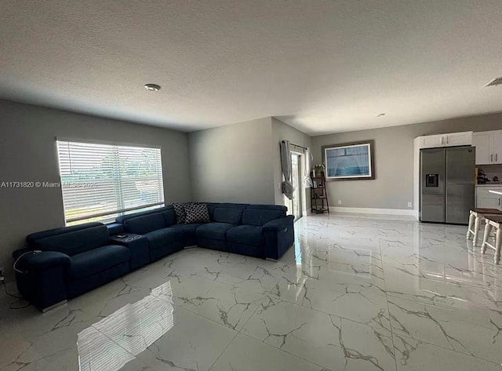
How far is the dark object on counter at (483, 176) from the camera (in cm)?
492.2
